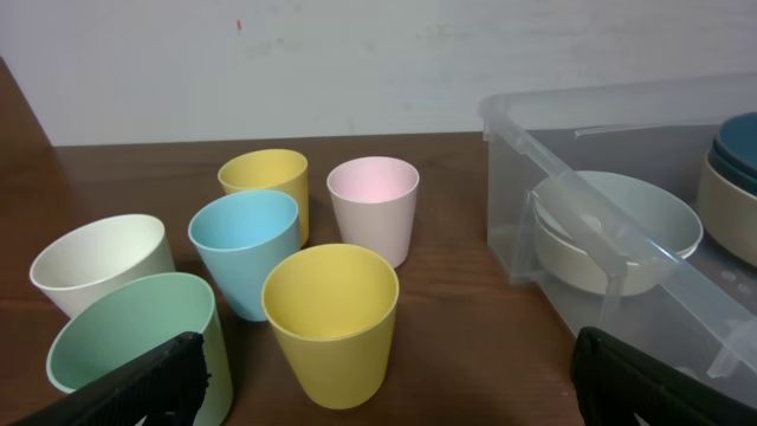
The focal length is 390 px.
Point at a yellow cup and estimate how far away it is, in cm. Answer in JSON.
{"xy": [332, 285], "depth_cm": 25.3}
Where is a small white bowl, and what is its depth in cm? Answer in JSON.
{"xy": [664, 214], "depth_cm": 29.9}
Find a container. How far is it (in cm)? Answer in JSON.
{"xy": [634, 130], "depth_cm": 34.6}
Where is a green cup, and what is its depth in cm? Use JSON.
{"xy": [161, 307], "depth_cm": 23.3}
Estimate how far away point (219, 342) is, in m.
0.219
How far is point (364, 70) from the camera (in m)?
0.539
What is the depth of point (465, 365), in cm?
26.5
